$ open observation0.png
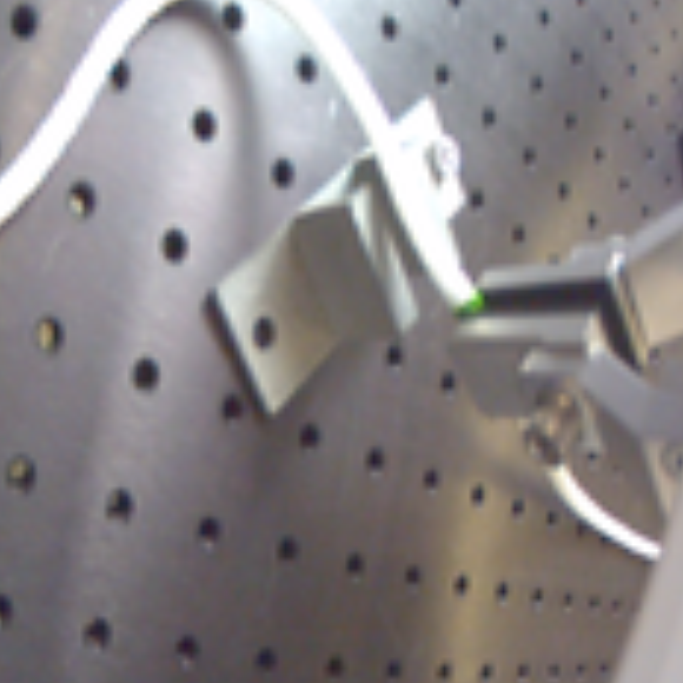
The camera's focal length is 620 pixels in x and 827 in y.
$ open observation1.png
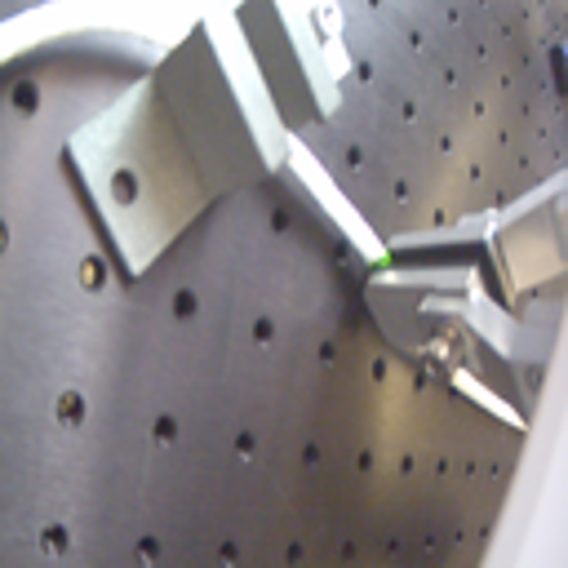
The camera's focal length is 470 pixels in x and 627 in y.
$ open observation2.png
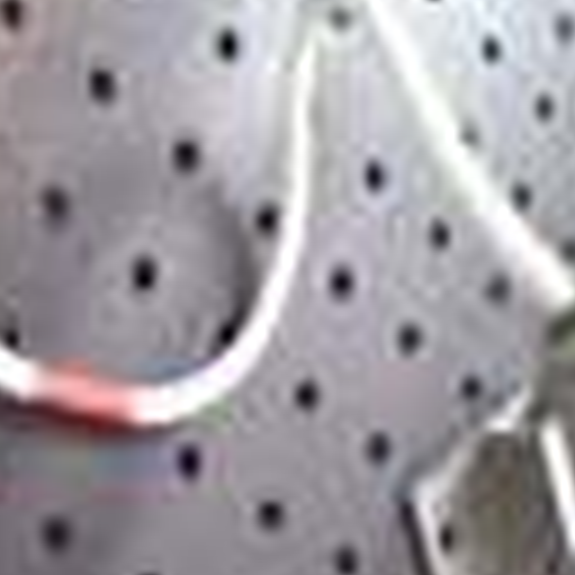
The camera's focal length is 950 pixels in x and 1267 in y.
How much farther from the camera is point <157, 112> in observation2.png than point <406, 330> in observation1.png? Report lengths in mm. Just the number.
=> 90
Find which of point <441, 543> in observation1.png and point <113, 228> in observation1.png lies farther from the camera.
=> point <441, 543> in observation1.png
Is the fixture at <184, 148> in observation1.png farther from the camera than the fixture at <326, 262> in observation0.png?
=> Nope
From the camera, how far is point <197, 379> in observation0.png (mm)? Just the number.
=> 153
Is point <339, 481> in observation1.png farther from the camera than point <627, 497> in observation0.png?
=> Nope
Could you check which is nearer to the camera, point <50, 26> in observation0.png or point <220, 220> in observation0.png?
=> point <50, 26> in observation0.png
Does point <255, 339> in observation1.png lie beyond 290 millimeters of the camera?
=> Nope
